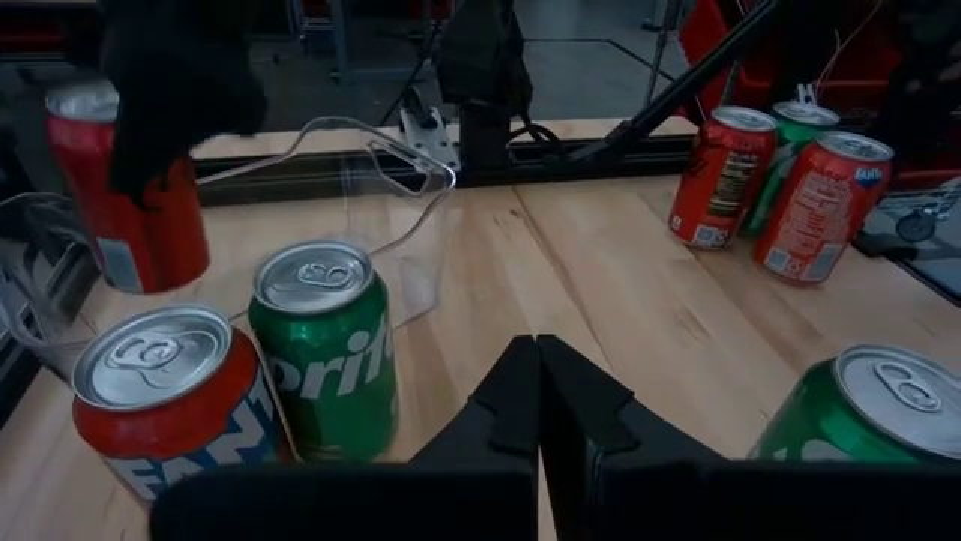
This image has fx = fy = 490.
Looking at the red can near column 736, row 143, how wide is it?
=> roughly 2.5 inches
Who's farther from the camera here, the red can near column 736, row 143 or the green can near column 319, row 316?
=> the red can
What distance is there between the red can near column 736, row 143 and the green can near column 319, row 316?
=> roughly 14.6 inches
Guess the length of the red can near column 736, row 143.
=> roughly 5.0 inches
